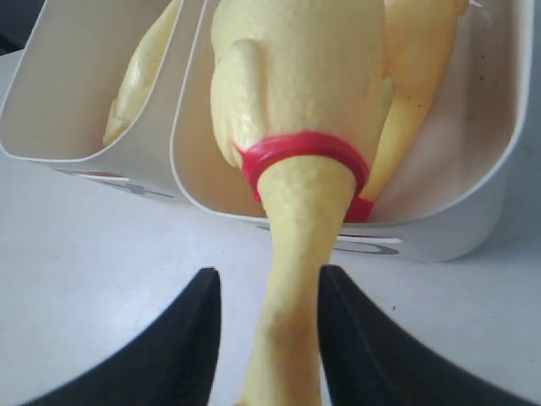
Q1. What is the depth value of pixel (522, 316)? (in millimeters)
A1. It's 256 mm away.

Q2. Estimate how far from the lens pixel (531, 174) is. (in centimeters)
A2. Estimated at 27.8 cm.

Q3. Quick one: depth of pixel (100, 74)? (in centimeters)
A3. 42.1 cm, roughly.

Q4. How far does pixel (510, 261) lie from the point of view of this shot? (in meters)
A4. Close to 0.268 m.

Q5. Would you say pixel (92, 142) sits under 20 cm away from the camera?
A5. no

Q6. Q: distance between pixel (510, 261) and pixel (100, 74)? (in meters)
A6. Somewhere around 0.392 m.

